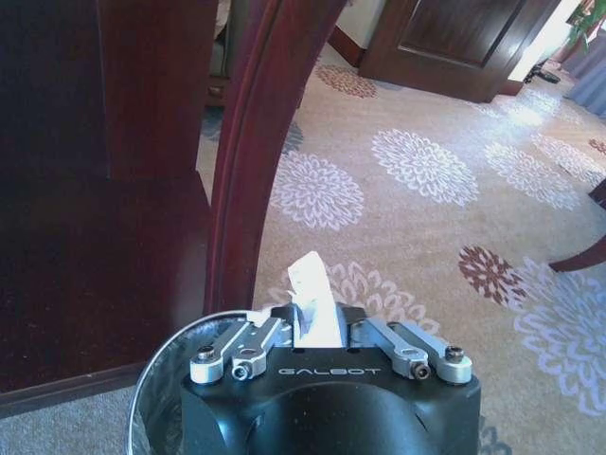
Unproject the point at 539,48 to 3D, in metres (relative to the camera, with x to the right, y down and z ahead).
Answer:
(1.435, -1.081, 2.198)

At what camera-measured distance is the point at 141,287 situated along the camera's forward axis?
0.631 meters

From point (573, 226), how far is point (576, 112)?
1.683 m

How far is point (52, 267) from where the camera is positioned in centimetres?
60.4

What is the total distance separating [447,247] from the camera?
3.545ft

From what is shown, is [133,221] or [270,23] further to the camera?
[133,221]

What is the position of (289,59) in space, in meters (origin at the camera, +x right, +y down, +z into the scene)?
(-0.009, -0.155, 0.336)

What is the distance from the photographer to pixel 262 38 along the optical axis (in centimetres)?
31.3

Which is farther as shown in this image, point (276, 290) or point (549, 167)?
point (549, 167)

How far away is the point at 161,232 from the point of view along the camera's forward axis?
720 millimetres

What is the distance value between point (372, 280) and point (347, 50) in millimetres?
1453

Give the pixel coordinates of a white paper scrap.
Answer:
(313,301)

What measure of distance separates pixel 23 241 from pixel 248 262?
1.328 feet

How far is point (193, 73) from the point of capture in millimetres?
681

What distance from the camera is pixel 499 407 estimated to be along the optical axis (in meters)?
0.765

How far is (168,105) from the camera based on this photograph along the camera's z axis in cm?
70.6

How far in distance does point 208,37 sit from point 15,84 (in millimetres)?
318

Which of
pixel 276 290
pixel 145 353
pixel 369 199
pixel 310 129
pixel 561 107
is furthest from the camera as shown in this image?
pixel 561 107
